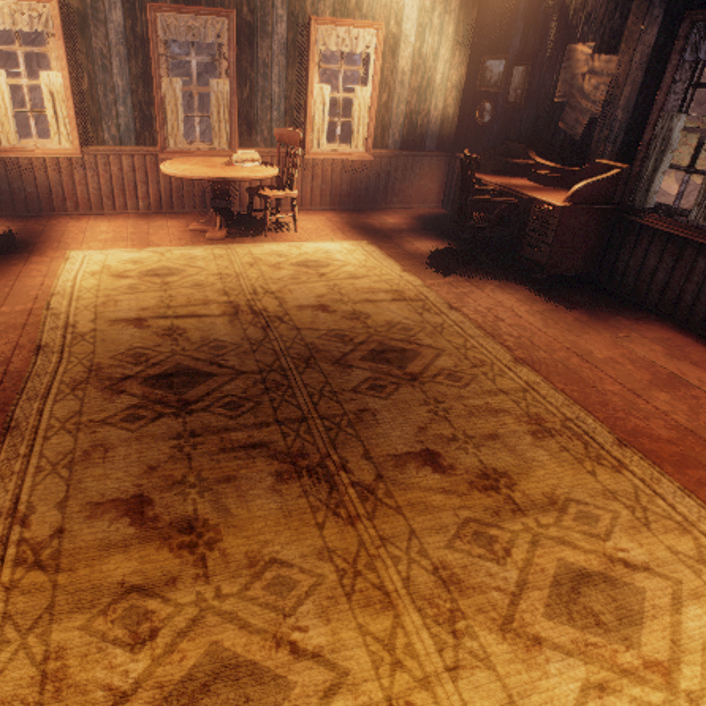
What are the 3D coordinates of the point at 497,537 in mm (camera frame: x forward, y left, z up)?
(2422, -656, -850)

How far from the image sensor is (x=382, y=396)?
332 cm

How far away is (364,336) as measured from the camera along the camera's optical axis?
13.3ft

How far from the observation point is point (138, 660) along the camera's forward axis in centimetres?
172

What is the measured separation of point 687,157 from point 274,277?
1631 centimetres

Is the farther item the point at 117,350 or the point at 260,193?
the point at 260,193

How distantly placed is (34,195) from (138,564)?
606 cm

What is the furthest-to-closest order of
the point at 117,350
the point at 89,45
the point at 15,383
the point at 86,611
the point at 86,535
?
the point at 89,45, the point at 117,350, the point at 15,383, the point at 86,535, the point at 86,611

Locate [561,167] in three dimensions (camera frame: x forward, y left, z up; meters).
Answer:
(5.94, -2.31, 2.10)

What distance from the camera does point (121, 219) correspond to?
21.3 feet

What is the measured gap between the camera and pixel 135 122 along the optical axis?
20.6 ft

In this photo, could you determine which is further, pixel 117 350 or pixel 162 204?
pixel 162 204

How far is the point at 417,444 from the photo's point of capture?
9.65 ft

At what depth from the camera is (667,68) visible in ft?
15.7

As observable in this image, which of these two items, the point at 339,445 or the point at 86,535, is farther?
the point at 339,445

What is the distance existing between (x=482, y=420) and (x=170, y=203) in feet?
18.3

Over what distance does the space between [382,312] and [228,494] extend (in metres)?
2.45

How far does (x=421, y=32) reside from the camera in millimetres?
7094

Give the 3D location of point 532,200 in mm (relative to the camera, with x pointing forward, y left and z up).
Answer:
(5564, -1871, 1620)

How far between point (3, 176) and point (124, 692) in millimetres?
6613

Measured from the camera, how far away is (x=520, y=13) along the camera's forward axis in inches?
255

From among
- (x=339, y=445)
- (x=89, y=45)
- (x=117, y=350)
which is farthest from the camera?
(x=89, y=45)

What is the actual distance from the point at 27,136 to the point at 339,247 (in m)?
40.7
